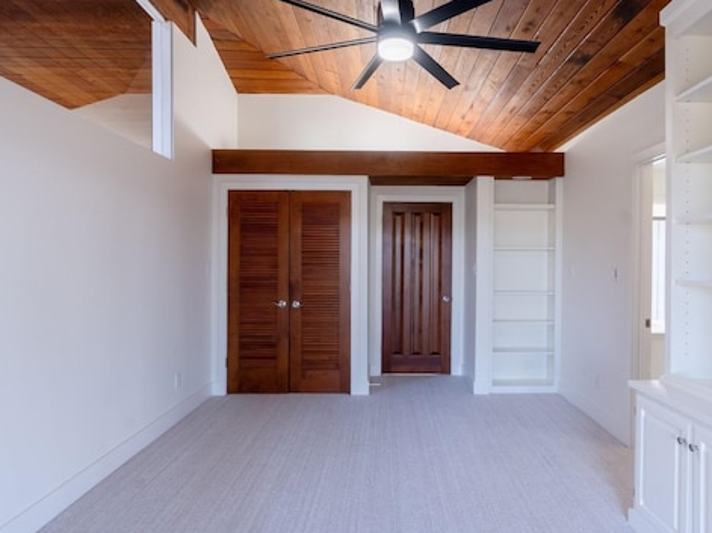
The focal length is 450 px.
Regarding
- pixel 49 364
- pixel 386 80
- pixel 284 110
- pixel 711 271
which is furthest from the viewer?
pixel 284 110

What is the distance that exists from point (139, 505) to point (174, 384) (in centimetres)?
132

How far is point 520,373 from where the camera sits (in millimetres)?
4558

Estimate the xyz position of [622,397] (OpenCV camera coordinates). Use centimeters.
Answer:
(197, 97, 314)

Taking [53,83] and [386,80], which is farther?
[386,80]

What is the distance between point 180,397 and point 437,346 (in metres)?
2.78

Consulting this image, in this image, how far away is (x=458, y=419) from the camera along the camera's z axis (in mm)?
3682

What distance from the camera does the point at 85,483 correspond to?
2.65 meters

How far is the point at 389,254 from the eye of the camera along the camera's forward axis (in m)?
5.27

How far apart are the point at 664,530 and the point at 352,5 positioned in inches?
136

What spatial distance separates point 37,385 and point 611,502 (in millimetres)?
2996

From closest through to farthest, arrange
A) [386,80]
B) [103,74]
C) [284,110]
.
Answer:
[103,74] → [386,80] → [284,110]

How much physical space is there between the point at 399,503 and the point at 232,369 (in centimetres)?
259

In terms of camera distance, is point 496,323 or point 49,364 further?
point 496,323

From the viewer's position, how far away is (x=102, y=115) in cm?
287

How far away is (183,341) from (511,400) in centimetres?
297

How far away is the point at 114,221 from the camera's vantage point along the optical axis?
2.94 metres

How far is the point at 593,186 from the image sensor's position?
3.64m

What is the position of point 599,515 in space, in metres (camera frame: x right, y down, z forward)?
(1.25, 1.28, 2.20)

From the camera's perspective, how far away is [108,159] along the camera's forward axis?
2885 millimetres

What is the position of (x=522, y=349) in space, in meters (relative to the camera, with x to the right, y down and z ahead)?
(1.72, 0.86, 4.50)

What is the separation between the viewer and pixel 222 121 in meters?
4.78

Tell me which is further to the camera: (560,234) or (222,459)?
(560,234)
